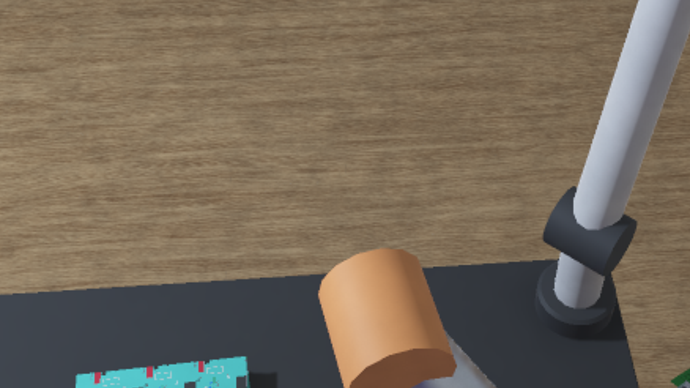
Comparing the spot at column 219, row 344 with the spot at column 484, row 199, the object at greater depth is the spot at column 484, row 199.
The 3D distance between the spot at column 211, row 26 and the spot at column 616, row 156 comes to 1.81 metres.
The distance from the spot at column 484, row 199 to the spot at column 219, row 344 is 1.20 metres.
The range from the camera to the spot at column 252, row 376 is 1.17 metres.
